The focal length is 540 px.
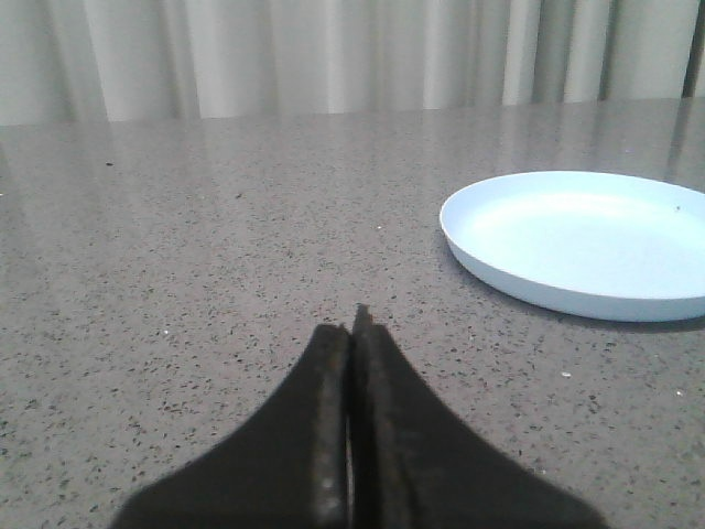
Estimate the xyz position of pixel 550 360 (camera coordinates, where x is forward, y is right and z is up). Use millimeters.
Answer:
(241, 87, -54)

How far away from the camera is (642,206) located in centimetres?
38.1

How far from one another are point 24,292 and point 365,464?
0.300 m

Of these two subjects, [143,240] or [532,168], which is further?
[532,168]

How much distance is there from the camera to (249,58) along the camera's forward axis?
2.358ft

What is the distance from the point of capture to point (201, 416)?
0.219 metres

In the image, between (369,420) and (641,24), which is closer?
(369,420)

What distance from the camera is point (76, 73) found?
0.722m

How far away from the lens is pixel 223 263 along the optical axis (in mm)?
338

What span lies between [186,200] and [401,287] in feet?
0.739

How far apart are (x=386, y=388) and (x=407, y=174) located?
0.409 meters

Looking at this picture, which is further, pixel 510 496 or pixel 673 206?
pixel 673 206

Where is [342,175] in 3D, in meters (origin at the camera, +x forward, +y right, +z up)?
(0.490, -0.010, 0.058)

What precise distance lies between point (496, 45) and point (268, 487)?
29.61 inches

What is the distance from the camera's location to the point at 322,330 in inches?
4.48

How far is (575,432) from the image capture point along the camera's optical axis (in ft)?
0.667

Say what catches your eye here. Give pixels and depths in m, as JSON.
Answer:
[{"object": "plate", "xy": [573, 248], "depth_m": 0.340}]

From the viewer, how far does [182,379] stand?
0.239m
